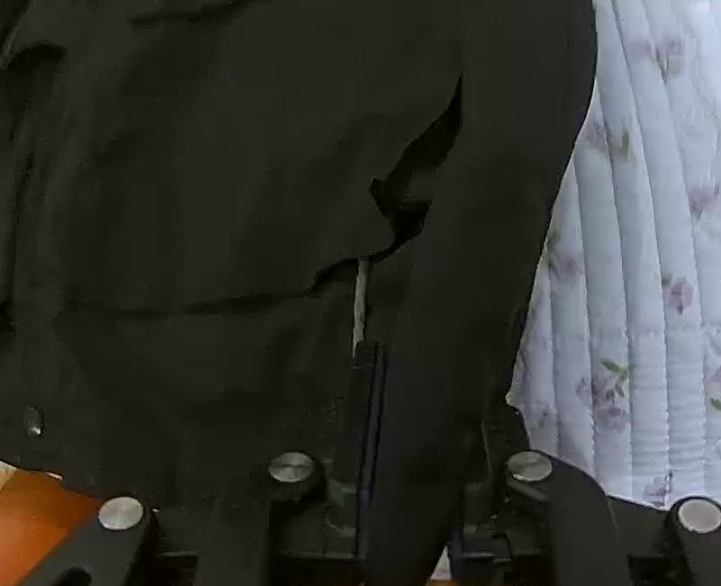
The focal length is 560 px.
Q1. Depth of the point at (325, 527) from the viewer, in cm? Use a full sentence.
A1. In camera coordinates, the point at (325, 527) has a depth of 7.9 centimeters.

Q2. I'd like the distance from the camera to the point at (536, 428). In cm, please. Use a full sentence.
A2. The depth of the point at (536, 428) is 15.5 centimeters.

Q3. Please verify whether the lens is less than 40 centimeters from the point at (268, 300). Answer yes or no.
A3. Yes

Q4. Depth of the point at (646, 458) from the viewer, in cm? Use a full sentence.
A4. Looking through the camera, the point at (646, 458) is about 14.0 centimeters away.

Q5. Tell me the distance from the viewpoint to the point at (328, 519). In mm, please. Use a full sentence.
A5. The z-distance from the camera to the point at (328, 519) is 80 millimeters.

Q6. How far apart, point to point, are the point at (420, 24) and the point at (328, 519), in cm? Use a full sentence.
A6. The estimated distance from the point at (328, 519) to the point at (420, 24) is 15.9 centimeters.

